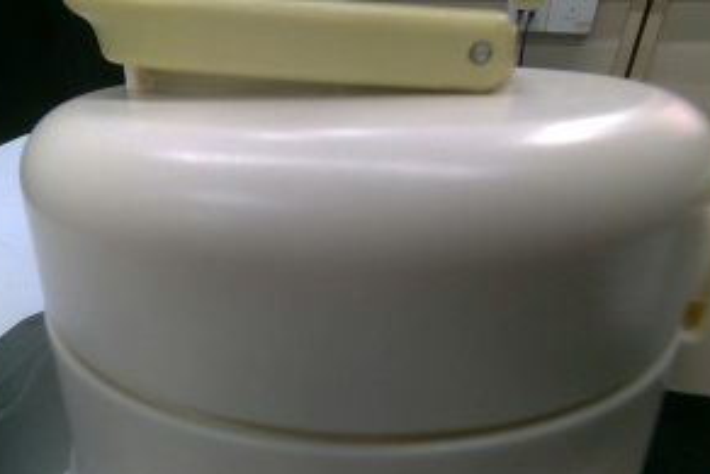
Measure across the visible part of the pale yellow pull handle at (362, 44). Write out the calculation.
Actual span ≈ 4.4 cm
Opposite edges: (99, 33), (514, 51)
Apparent span = √((514 − 99)² + (51 − 33)²) = 415 px
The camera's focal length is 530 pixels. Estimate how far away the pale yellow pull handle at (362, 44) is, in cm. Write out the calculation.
Distance from the camera = focal length × actual span / apparent span = 530 × 4.4 / 415 = 5.6 cm
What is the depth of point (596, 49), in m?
1.11
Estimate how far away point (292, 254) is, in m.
0.04
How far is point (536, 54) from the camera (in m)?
1.15
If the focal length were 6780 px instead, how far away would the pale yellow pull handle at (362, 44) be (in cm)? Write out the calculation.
Distance from the camera = focal length × actual span / apparent span = 6780 × 4.4 / 415 = 71.9 cm
